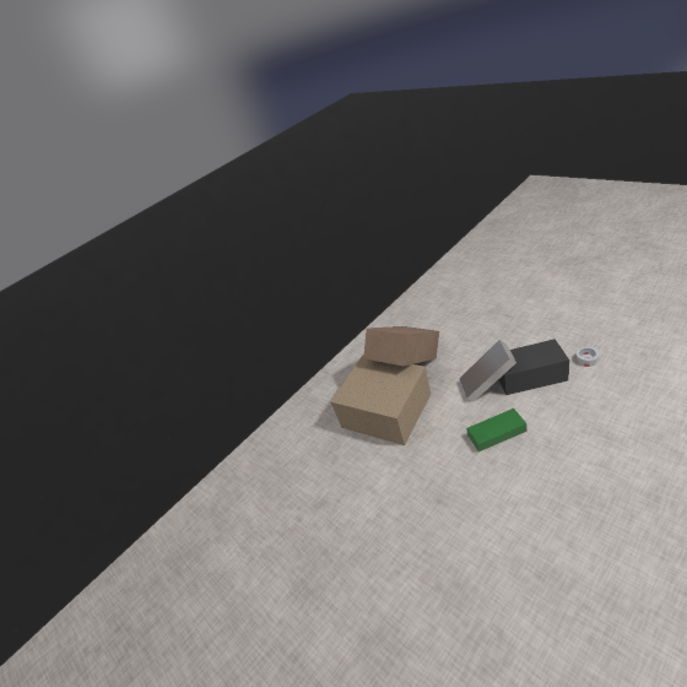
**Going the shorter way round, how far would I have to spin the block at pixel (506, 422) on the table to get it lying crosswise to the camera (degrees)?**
17

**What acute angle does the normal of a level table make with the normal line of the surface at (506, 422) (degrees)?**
0

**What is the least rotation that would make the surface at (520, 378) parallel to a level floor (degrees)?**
89

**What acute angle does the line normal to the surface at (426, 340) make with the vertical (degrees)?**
90

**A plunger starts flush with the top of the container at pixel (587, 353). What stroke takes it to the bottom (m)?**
0.011

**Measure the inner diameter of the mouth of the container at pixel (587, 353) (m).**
0.022

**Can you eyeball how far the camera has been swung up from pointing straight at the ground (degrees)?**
52

